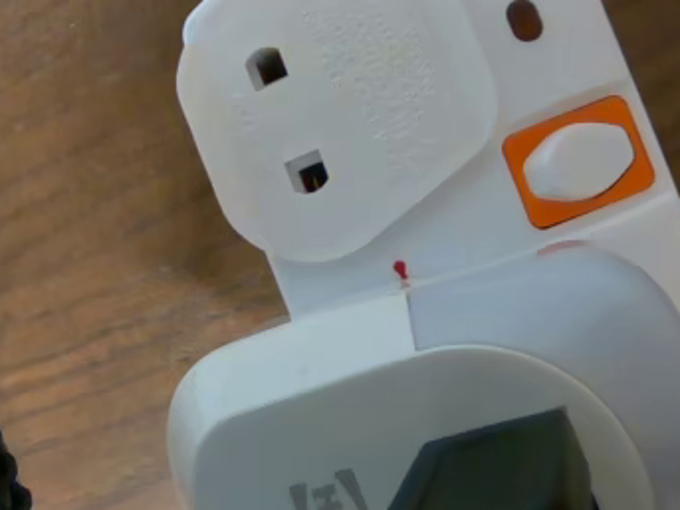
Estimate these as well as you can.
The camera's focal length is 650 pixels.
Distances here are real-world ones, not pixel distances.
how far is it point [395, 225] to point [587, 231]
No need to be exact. 3 centimetres
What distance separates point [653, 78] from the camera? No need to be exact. 12 centimetres
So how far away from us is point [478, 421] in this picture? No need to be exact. 7 centimetres
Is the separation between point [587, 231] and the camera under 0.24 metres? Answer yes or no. Yes
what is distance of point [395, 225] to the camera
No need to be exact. 10 centimetres
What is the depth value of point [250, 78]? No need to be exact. 10 centimetres
